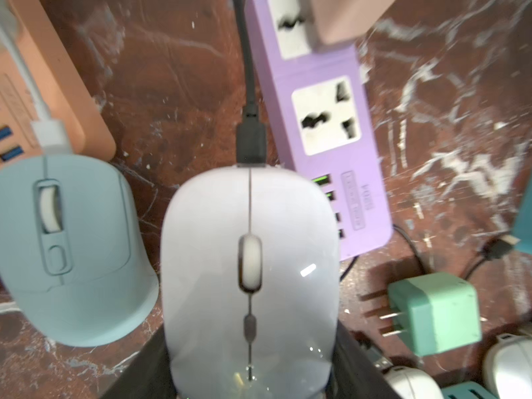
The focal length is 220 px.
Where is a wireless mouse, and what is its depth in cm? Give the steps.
Position in the image: (57, 209)
Edge pixels: (39, 156), (97, 345)
Size in the image = sqrt((97 - 39)**2 + (345 - 156)**2) = 198 px
Physical size ~ 9.4 cm
Depth = focal length * physical size / size in the image = 220 * 9.4 / 198 = 10.4 cm
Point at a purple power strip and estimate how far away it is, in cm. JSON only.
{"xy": [349, 164], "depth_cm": 12.9}
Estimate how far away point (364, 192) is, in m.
0.131
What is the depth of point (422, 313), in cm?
14.7
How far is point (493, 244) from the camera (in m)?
0.177
